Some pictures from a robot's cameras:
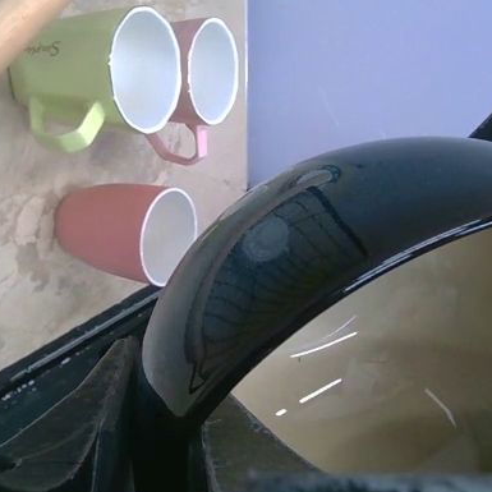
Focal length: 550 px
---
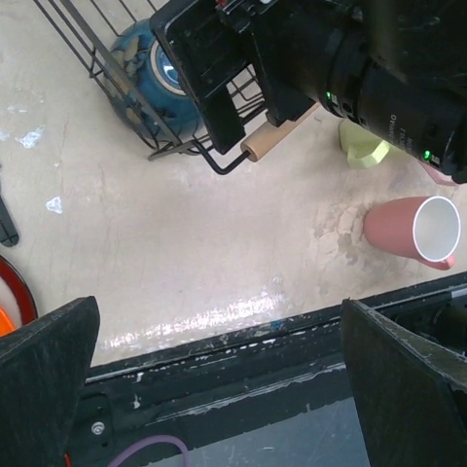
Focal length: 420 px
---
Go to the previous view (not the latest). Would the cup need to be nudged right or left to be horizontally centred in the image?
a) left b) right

b) right

